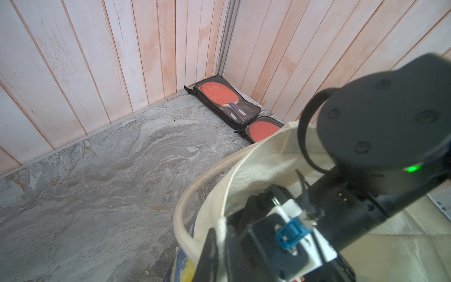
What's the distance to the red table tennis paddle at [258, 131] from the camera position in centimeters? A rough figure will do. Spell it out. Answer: fifty-eight centimetres
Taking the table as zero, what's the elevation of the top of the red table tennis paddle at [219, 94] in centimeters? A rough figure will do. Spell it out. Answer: three centimetres
